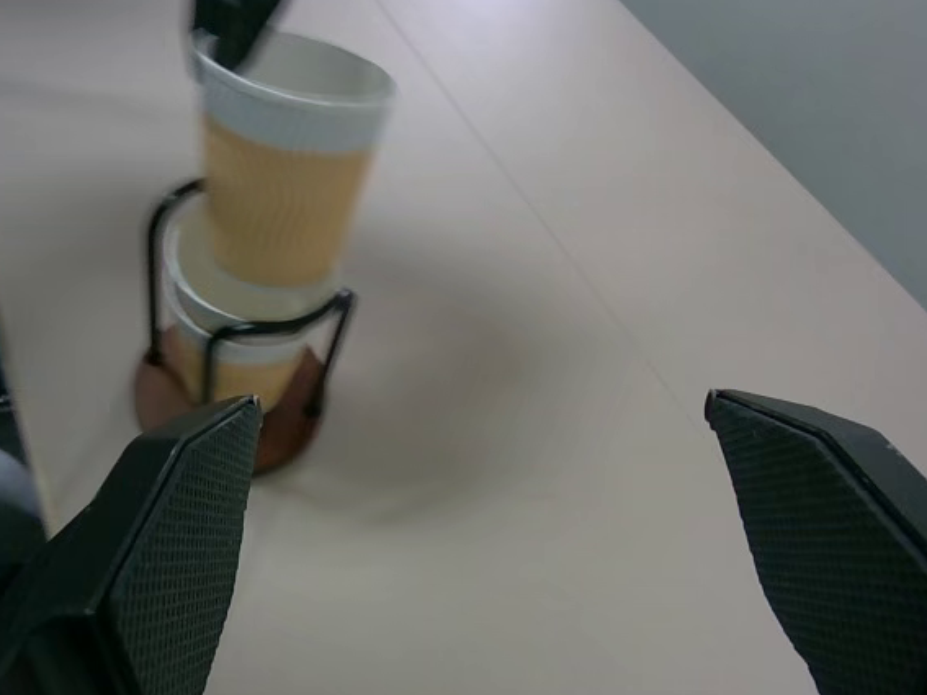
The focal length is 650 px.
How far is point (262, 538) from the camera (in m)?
0.33
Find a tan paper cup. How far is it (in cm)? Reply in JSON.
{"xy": [295, 121], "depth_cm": 20.3}
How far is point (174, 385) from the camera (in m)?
0.35
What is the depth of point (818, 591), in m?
0.08
